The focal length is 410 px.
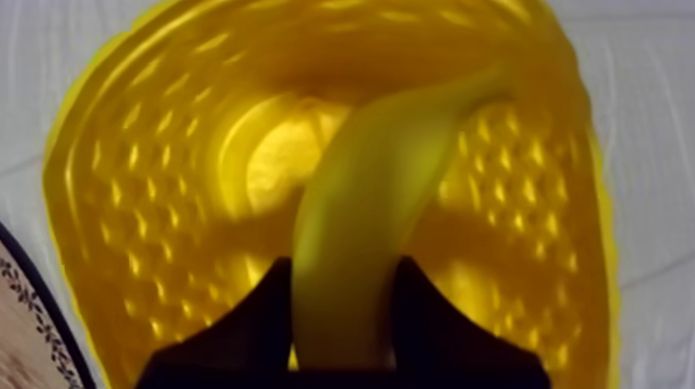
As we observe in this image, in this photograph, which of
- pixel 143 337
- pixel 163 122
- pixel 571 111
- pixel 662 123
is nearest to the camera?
pixel 571 111

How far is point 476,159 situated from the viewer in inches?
7.46

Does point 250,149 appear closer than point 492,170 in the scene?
No

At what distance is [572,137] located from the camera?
0.387 feet

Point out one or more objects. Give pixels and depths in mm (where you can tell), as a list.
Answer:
- banana [363, 196]
- basket [122, 165]: 148 mm

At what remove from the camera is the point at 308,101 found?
0.207 meters

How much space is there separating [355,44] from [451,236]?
11.0 centimetres

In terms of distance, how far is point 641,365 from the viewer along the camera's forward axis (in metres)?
0.218

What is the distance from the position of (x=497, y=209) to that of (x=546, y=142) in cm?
5.5

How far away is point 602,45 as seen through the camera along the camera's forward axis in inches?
8.15

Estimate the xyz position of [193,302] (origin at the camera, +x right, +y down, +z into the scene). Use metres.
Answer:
(-0.074, 0.052, 0.179)

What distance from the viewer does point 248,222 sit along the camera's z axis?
21.6cm

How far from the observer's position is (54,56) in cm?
21.6

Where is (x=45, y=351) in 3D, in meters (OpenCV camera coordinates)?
(-0.220, 0.113, 0.218)

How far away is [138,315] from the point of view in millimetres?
144

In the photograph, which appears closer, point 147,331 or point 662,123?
point 147,331

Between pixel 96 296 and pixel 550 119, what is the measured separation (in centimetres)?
17.4

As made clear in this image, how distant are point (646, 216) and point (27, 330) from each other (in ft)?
1.447
